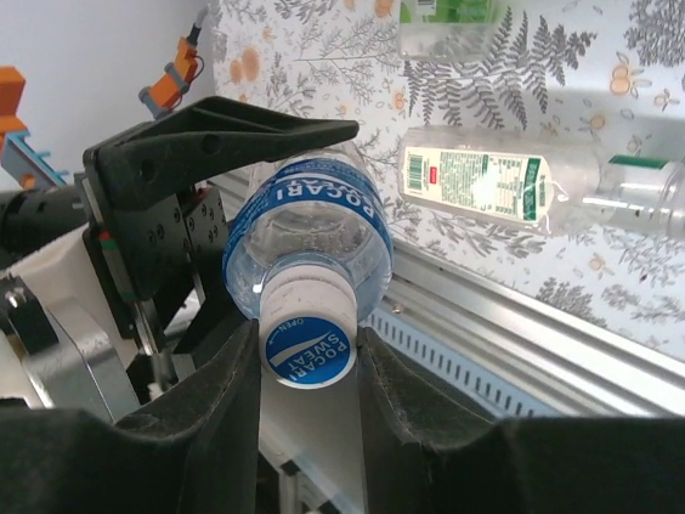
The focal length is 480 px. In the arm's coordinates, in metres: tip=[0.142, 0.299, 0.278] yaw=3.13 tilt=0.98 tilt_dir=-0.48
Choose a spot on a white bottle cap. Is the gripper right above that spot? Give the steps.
White bottle cap: at (309, 337)
Where the gripper would land: (625, 201)
Gap right in the picture ≈ 0.011 m (as if seen from straight overhead; perspective puts the point's pixel left of the landing spot)
Gap up in the picture ≈ 0.009 m (as if seen from straight overhead; perspective puts the point's pixel below the landing spot)
Picture right, in the arm's axes = (cos(yaw), sin(yaw)) = (cos(3.13), sin(3.13)) = (-1.000, 0.012)
Picture up, in the arm's axes = (-sin(yaw), cos(yaw)) = (-0.012, -1.000)
Move = gap right × picture right + gap up × picture up = 0.011 × (-1.000, 0.012) + 0.009 × (-0.012, -1.000) = (-0.011, -0.009) m
New position = tip + move = (0.142, 0.299) + (-0.011, -0.009) = (0.131, 0.290) m
Length of the move = √((-0.011)² + (-0.009)²) = 0.014 m
Lined up (within 0.02 m)? 0.014 < 0.02, so yes
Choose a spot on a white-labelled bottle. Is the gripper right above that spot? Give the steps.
White-labelled bottle: at (485, 179)
Where the gripper would land: (625, 201)
Gap right in the picture ≈ -0.081 m
Gap up in the picture ≈ -0.004 m
Picture right, in the arm's axes = (cos(yaw), sin(yaw)) = (cos(3.13), sin(3.13)) = (-1.000, 0.012)
Picture up, in the arm's axes = (-sin(yaw), cos(yaw)) = (-0.012, -1.000)
Move = gap right × picture right + gap up × picture up = -0.081 × (-1.000, 0.012) + (-0.004) × (-0.012, -1.000) = (0.081, 0.003) m
New position = tip + move = (0.142, 0.299) + (0.081, 0.003) = (0.223, 0.302) m
Length of the move = √(0.081² + 0.003²) = 0.081 m
Lined up (within 0.02 m)? 0.081 ≥ 0.02, so no
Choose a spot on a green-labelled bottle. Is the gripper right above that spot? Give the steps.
Green-labelled bottle: at (448, 6)
Where the gripper would land: (625, 201)
Gap right in the picture ≈ -0.131 m
Gap up in the picture ≈ 0.097 m
Picture right, in the arm's axes = (cos(yaw), sin(yaw)) = (cos(3.13), sin(3.13)) = (-1.000, 0.012)
Picture up, in the arm's axes = (-sin(yaw), cos(yaw)) = (-0.012, -1.000)
Move = gap right × picture right + gap up × picture up = -0.131 × (-1.000, 0.012) + 0.097 × (-0.012, -1.000) = (0.130, -0.099) m
New position = tip + move = (0.142, 0.299) + (0.130, -0.099) = (0.272, 0.200) m
Length of the move = √(0.130² + (-0.099)²) = 0.163 m
Lined up (within 0.02 m)? 0.163 ≥ 0.02, so no
